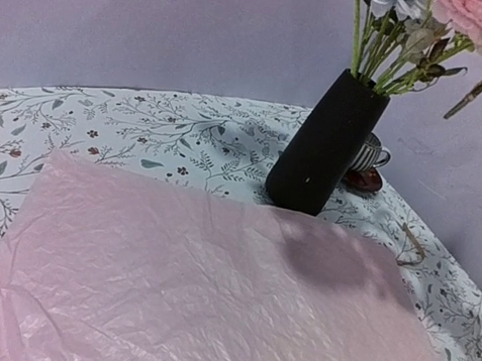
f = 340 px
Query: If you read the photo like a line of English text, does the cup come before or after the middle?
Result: after
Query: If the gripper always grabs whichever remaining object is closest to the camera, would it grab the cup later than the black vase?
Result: yes
